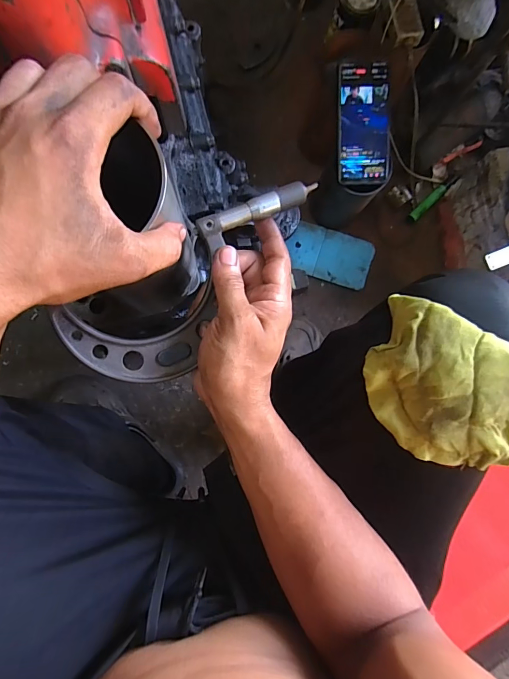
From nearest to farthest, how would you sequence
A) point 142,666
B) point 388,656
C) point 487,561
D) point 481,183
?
point 388,656, point 142,666, point 487,561, point 481,183

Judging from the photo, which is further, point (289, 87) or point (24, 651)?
point (289, 87)

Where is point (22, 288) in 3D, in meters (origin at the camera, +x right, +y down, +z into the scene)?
(-0.107, -0.024, 0.174)

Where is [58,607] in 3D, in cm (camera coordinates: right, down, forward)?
(-15.6, 21.3, 29.9)

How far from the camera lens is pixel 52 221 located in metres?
0.17

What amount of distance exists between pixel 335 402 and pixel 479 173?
0.52 metres

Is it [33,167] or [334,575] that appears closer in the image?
[33,167]

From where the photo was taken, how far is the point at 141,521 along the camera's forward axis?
0.34 metres

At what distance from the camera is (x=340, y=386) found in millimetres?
347

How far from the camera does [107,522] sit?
33.4 centimetres

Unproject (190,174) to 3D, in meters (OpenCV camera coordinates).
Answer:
(-0.073, -0.190, 0.433)

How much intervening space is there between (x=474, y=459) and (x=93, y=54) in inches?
16.02

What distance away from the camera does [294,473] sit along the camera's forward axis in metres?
0.28

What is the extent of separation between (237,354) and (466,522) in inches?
17.14

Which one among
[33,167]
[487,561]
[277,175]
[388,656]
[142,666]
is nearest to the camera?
[33,167]

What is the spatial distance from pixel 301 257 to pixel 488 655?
0.64 metres

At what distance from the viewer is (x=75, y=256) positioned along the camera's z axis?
0.18m

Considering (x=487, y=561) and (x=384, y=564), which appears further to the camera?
(x=487, y=561)

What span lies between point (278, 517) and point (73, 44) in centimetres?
35.7

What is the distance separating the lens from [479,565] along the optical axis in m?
0.48

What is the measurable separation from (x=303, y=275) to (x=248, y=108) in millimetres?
344

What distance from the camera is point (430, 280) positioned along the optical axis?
1.011ft

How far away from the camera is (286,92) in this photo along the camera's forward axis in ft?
2.42
